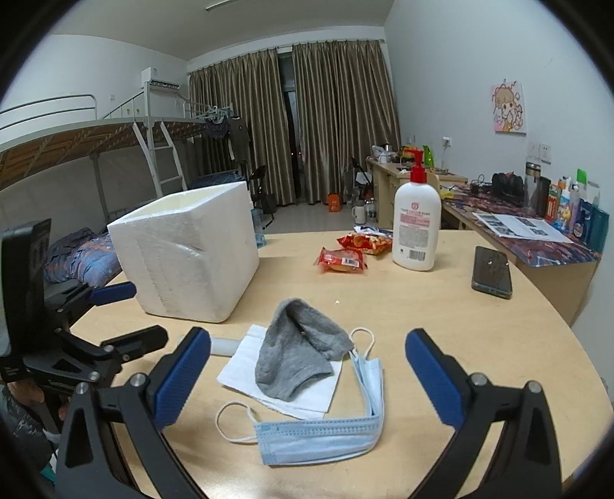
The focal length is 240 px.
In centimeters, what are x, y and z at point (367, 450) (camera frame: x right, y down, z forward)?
(4.6, 14.7, 13.5)

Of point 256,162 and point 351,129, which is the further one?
point 256,162

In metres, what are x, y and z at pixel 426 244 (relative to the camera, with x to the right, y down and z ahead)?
(0.188, -0.026, 0.340)

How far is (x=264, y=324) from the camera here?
0.295 metres

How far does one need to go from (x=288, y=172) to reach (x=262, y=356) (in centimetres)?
364.2

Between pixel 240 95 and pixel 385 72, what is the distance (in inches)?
90.11

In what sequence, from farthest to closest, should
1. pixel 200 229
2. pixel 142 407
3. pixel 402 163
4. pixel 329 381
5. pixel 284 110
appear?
1. pixel 284 110
2. pixel 402 163
3. pixel 200 229
4. pixel 329 381
5. pixel 142 407

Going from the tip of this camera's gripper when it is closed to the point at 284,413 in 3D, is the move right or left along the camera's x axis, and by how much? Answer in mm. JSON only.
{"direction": "left", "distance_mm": 22}

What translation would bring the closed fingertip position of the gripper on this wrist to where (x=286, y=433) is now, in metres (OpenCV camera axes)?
(-0.017, 0.090, 0.010)

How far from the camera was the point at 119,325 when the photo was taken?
29.4cm

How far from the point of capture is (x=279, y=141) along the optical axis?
10.821 ft

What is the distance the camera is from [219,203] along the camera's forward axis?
0.282 m

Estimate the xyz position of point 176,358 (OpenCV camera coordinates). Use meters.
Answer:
(-0.053, 0.039, 0.078)

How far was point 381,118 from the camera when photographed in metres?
2.933

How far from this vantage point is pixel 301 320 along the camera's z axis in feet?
0.759

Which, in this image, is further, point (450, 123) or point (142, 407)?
point (450, 123)

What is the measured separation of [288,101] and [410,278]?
3.823 m

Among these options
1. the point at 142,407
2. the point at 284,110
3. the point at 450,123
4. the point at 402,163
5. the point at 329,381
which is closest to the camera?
the point at 142,407

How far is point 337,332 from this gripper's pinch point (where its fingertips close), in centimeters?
10.9

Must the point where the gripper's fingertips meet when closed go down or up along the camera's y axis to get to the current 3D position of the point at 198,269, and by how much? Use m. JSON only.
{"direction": "up", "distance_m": 0.027}

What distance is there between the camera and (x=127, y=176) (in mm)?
2114

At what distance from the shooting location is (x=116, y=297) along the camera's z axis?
0.605 ft

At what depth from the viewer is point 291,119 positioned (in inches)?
129.35

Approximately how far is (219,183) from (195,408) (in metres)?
3.373

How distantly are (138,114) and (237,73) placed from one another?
170.8cm

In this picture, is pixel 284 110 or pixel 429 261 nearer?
pixel 429 261

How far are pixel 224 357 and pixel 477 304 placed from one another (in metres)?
0.349
